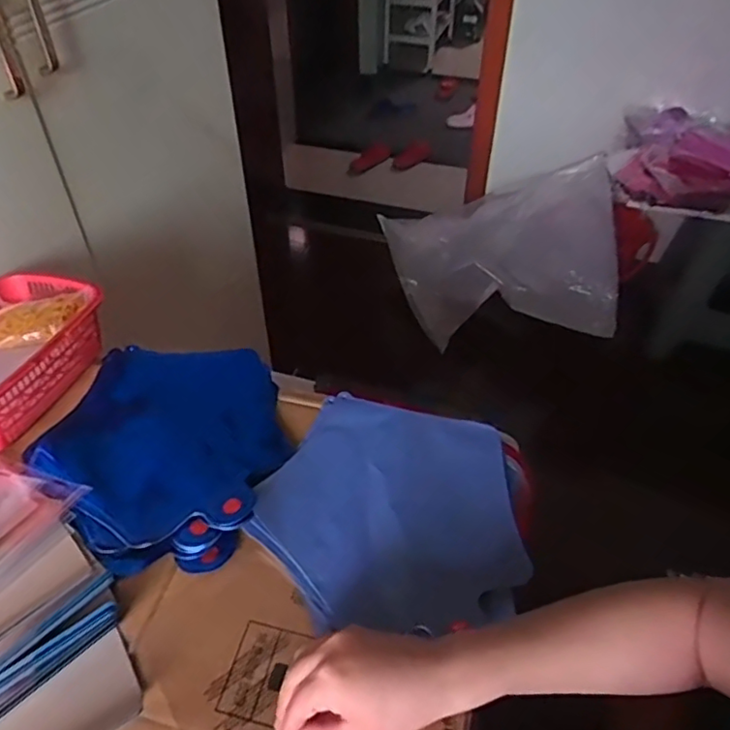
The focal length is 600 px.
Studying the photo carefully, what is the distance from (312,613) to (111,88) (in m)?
1.199

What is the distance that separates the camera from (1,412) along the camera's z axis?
554 mm

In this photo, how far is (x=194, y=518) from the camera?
508 millimetres

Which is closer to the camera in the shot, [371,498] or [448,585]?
[448,585]

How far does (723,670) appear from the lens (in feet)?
1.258

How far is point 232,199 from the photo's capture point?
4.443 feet

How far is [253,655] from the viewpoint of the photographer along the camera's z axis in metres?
0.447

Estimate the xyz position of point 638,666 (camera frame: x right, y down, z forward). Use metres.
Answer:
(0.183, 0.202, 0.399)

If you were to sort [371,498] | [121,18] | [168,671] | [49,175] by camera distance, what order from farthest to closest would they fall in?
[121,18], [49,175], [371,498], [168,671]

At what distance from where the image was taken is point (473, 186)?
2.166 meters

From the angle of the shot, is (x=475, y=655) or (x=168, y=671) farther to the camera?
(x=168, y=671)

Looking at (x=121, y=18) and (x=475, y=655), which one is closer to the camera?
(x=475, y=655)

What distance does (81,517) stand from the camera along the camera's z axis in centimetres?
52.0

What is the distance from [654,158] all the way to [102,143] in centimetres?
173.0

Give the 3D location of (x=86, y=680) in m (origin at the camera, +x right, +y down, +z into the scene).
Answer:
(-0.200, 0.226, 0.428)

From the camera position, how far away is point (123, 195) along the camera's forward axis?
4.576ft

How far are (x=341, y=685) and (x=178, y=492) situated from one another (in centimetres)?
23.4

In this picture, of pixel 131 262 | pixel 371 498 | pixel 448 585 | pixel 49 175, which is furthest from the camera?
pixel 131 262

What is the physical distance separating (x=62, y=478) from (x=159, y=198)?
3.299 feet

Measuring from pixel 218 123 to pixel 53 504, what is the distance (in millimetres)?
925

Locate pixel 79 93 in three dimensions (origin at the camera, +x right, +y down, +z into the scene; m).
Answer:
(-0.604, -0.575, 1.263)

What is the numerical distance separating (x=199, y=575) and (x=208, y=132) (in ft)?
3.384

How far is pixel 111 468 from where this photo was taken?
544 mm
